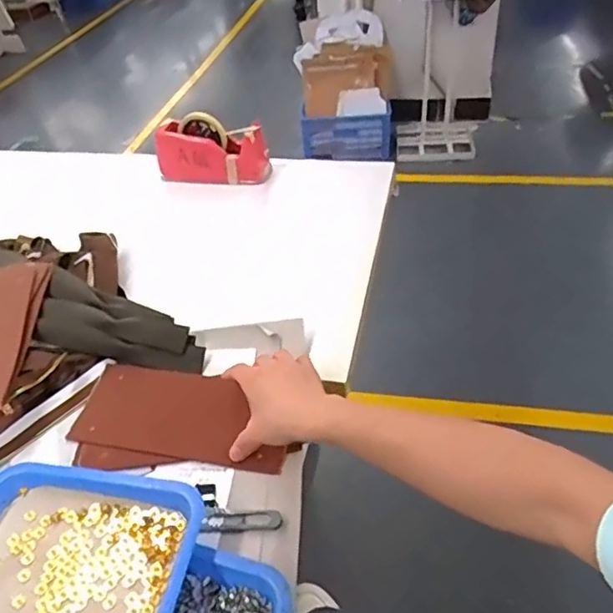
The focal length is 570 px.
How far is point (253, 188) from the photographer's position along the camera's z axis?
1037 mm

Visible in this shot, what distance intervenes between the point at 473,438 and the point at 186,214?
743mm

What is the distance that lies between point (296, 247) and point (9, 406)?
24.30 inches

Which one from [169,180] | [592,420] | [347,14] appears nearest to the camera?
[169,180]

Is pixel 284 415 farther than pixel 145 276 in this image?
No

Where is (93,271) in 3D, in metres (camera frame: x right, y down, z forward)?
(-0.305, -0.051, 0.813)

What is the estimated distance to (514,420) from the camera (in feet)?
4.64

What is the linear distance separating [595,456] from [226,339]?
1.08 m

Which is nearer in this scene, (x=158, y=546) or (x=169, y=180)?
(x=158, y=546)

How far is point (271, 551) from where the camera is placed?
0.54 meters

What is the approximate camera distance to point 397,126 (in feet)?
7.90

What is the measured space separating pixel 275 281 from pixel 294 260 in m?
0.06

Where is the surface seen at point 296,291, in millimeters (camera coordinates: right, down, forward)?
(-21, -30, 1166)

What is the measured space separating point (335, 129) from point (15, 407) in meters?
1.85

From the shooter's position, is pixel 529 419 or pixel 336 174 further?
pixel 529 419

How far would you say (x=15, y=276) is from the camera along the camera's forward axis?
73.9 centimetres

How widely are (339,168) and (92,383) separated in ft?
1.87

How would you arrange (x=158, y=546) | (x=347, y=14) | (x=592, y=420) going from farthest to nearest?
(x=347, y=14), (x=592, y=420), (x=158, y=546)

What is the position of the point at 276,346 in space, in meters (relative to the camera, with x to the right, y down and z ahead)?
(-0.037, 0.049, 0.703)

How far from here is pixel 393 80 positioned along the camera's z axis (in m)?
2.34

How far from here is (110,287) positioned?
32.22 inches

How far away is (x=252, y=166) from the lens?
100.9 centimetres

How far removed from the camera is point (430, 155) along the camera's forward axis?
2.36 metres
